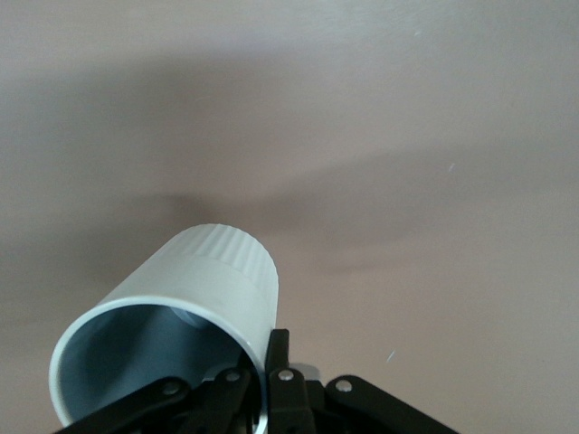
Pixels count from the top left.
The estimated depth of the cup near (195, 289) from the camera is 13 cm.
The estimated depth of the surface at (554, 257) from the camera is 34 cm.
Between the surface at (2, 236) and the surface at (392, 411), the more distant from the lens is the surface at (2, 236).
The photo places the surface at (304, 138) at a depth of 27 cm.
